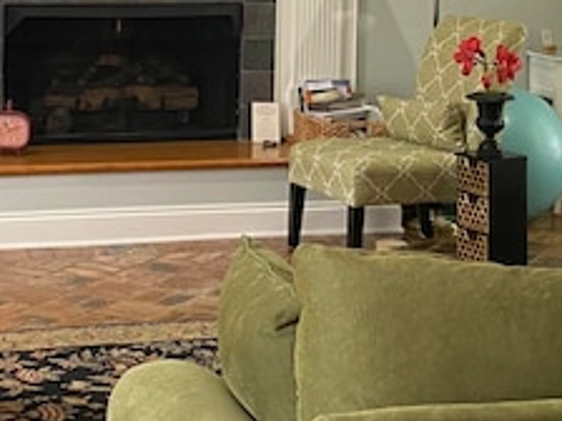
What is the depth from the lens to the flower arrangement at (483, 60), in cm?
518.8
